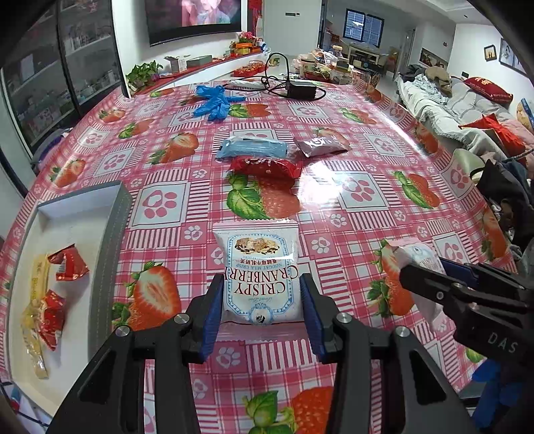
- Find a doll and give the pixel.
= not in this picture
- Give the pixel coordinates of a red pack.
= 265,166
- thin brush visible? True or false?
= false
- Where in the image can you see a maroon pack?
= 322,145
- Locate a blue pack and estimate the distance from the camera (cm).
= 251,149, 25.8 cm
